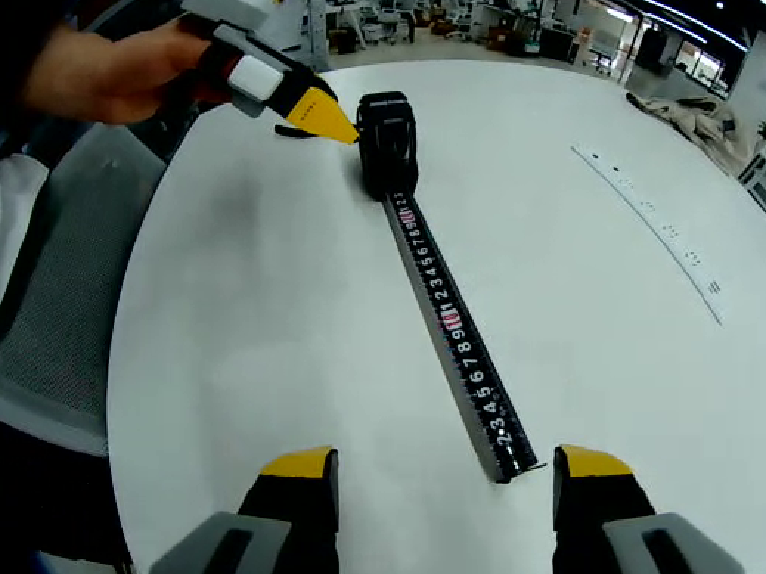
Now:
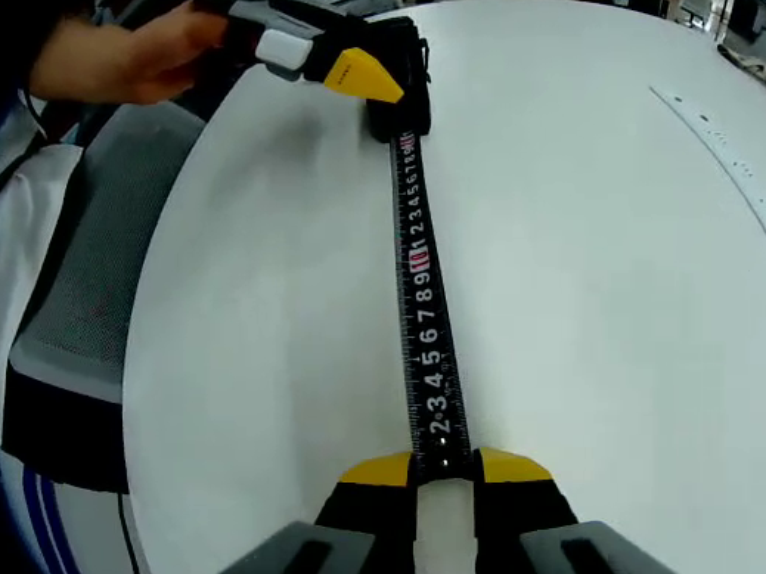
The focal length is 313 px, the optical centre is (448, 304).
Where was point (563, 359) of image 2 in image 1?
[547, 351]
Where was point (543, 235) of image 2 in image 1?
[516, 271]
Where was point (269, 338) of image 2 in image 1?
[307, 367]
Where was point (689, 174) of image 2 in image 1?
[608, 217]
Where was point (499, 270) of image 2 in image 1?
[492, 297]
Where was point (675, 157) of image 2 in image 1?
[596, 205]
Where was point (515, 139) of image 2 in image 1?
[481, 200]
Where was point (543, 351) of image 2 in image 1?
[533, 348]
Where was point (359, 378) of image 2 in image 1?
[405, 386]
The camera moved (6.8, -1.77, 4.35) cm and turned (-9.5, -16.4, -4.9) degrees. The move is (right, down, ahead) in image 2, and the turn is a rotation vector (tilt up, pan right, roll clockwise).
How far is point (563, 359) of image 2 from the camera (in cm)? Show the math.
Same point in image 1: (547, 351)
Lens distortion: small
With the camera's turn undone = (547, 351) rotated by (9.5, 16.4, 4.9) degrees = (653, 315)
Disparity in x = 653 - 563 = 90 px
Pixels from centre = 653 - 448 = 205 px
Depth = (focal length · move right - pixels from centre · move ahead) / disparity = (313 · 6.8 - 205 · 4.35) / 90 = (2128.4 - 891.75) / 90 = 1236.65 / 90 = 13.7 cm
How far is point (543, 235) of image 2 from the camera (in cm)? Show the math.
Same point in image 1: (516, 271)
Lens distortion: small
With the camera's turn undone = (516, 271) rotated by (9.5, 16.4, 4.9) degrees = (629, 221)
Disparity in x = 629 - 543 = 86 px
Pixels from centre = 629 - 448 = 181 px
Depth = (focal length · move right - pixels from centre · move ahead) / disparity = (313 · 6.8 - 181 · 4.35) / 86 = (2128.4 - 787.35) / 86 = 1341.05 / 86 = 15.6 cm
